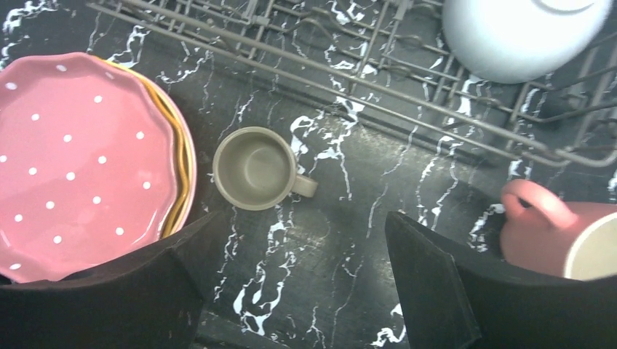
**Question:** Cutting the print down the middle and keeping only the left piece, would you still have most of the white bowl at (520, 29)?
**Answer:** no

**Question:** Suppose the grey-olive mug at (255, 169) is moved to where the pink mug at (546, 229) now sits. Which way does it go in the image, right or left?
**Answer:** right

**Question:** Project the centers of the pink mug at (546, 229) and the grey-olive mug at (255, 169) onto the image's horizontal axis. Which end of the resulting interval, left or right, comes from the pink mug at (546, 229)?
**Answer:** right

**Question:** Pushing the pink dotted plate at (80, 160) leftward: does that bring it nearer the image centre?
**Answer:** no

